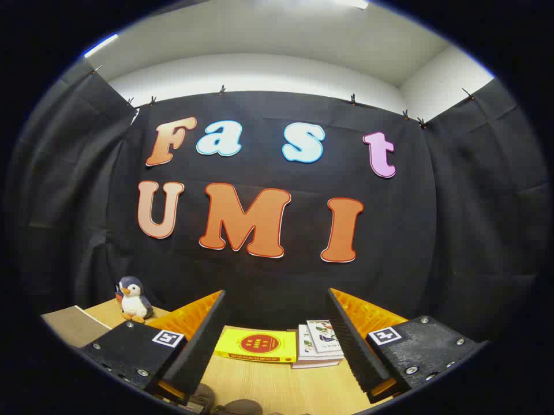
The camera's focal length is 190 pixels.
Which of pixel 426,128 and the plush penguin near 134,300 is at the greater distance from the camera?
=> Pixel 426,128.
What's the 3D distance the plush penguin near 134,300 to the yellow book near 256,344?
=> Approximately 0.503 metres.
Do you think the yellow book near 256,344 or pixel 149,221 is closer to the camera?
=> The yellow book near 256,344.
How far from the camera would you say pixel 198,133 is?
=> Approximately 0.887 metres.
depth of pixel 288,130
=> Approximately 0.831 metres.
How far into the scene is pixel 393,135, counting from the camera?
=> Approximately 0.797 metres.
